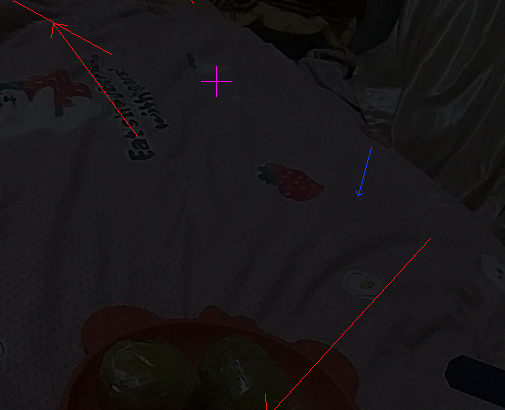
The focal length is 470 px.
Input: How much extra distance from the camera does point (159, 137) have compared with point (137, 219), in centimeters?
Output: ~10.9 centimeters.
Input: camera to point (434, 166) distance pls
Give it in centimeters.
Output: ~149.6 centimeters.
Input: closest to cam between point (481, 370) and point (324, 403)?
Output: Point (481, 370).
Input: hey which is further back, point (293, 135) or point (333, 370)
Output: Point (293, 135).
